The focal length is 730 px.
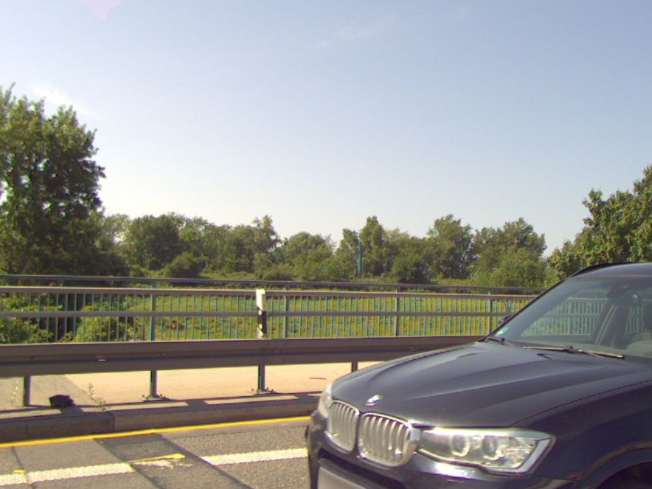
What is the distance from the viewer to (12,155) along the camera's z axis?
1961 inches

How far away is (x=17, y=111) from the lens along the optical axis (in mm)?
48848

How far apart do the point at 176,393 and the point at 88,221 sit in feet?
162

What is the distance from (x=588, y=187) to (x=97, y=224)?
37.7m

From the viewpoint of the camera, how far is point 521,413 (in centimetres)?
363

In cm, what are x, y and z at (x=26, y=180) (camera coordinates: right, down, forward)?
(-2164, -443, 5315)

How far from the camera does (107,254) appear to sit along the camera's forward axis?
55093 millimetres

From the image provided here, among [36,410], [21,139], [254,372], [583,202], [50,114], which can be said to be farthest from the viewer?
[50,114]

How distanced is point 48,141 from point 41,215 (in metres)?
4.89

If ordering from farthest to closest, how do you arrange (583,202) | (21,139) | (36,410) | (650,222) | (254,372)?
1. (21,139)
2. (583,202)
3. (650,222)
4. (254,372)
5. (36,410)

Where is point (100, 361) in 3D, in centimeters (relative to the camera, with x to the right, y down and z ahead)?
(-233, 117, 749)

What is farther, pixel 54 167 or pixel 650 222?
pixel 54 167

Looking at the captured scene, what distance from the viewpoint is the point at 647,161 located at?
29143 mm

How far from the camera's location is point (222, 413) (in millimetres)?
7701

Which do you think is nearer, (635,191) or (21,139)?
(635,191)

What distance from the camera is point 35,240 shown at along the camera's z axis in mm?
49882

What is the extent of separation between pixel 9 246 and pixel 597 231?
1454 inches

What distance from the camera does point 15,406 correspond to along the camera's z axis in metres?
7.24

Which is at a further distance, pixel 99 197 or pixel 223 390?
pixel 99 197

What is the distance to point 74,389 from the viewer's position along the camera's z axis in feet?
27.1

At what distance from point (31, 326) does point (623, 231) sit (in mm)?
23727

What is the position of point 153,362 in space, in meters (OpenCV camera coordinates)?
(-1.83, 1.22, 7.72)

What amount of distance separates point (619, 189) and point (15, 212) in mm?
39098
